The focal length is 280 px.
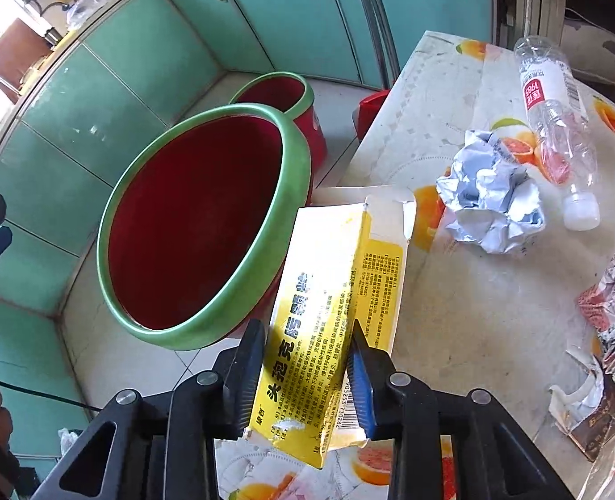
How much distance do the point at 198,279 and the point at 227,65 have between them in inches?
51.59

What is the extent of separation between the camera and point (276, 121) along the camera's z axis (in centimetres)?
21.8

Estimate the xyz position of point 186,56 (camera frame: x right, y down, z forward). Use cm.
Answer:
(-59.2, -97.2, 102.9)

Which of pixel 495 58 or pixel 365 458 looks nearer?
pixel 365 458

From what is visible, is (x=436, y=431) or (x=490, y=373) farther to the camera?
(x=490, y=373)

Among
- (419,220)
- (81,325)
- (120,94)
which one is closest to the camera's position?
(419,220)

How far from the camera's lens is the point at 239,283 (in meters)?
0.169

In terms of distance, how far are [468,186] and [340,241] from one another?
9.5 centimetres

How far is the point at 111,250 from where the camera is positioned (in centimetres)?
25.8

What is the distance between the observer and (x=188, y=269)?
1.220 ft

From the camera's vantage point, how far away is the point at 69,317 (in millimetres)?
1042

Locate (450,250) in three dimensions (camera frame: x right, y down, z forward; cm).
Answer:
(9.9, 0.0, 17.3)

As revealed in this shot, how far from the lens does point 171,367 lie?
73.6 centimetres

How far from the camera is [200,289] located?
0.379 meters

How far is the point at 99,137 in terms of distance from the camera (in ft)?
3.005

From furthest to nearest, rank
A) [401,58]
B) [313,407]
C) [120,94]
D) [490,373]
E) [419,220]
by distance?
1. [120,94]
2. [401,58]
3. [419,220]
4. [490,373]
5. [313,407]

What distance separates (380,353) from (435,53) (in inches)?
13.15

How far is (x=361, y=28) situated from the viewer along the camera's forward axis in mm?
590

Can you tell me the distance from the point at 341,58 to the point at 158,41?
876mm

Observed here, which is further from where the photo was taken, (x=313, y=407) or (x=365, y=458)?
(x=365, y=458)

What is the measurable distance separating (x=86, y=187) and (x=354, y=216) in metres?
1.409

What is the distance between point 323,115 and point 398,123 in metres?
0.745

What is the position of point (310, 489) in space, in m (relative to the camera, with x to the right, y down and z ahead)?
(0.003, 0.171, 0.142)
